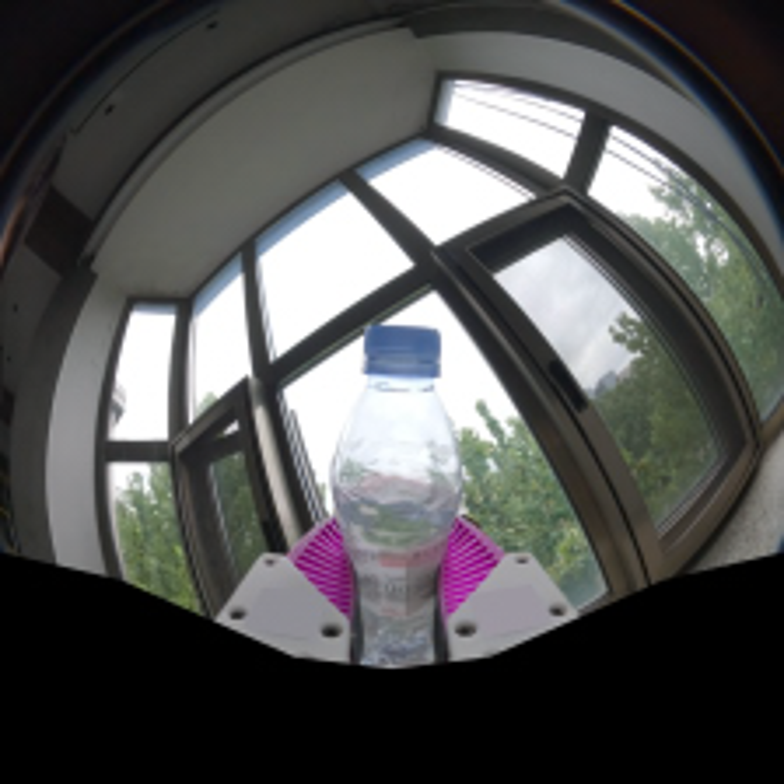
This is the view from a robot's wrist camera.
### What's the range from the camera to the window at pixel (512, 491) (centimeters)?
65.7 centimeters.

